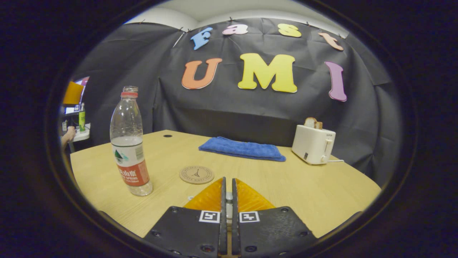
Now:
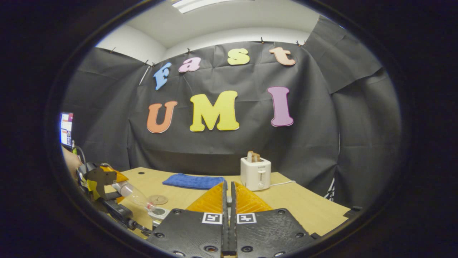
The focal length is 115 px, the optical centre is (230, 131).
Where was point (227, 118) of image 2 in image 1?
[284, 79]
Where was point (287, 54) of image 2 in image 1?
[334, 41]
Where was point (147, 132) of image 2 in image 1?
[181, 88]
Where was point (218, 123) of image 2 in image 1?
[273, 83]
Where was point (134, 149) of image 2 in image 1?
[161, 108]
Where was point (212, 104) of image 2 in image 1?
[267, 64]
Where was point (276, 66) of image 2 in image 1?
[328, 46]
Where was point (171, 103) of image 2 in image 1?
[214, 59]
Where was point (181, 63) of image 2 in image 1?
[225, 28]
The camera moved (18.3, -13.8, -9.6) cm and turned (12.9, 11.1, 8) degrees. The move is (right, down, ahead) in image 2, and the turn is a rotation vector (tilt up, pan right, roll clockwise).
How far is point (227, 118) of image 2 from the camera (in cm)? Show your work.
Match in image 1: (284, 79)
Lens distortion: too large to triangulate
Depth ≈ 78.6 cm
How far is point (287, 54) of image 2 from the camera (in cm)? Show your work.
Match in image 1: (334, 41)
Lens distortion: too large to triangulate
Depth ≈ 74.7 cm
